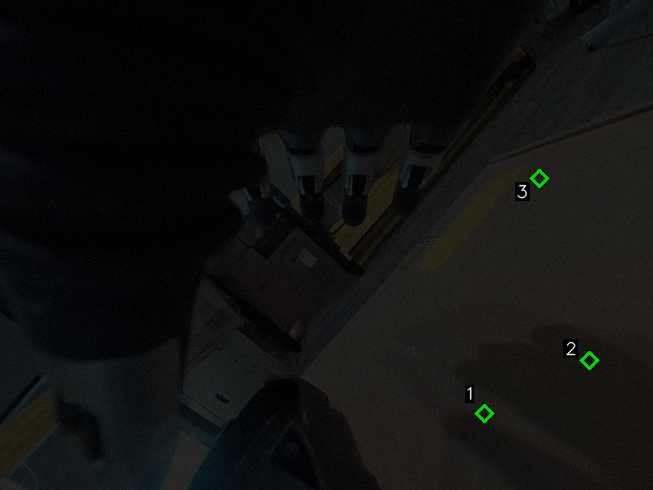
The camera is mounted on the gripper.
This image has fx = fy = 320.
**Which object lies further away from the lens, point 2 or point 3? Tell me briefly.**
Point 3 is more distant.

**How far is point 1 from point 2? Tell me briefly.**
Roughly 5.2 cm in a straight line.

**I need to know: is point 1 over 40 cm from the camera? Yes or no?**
no

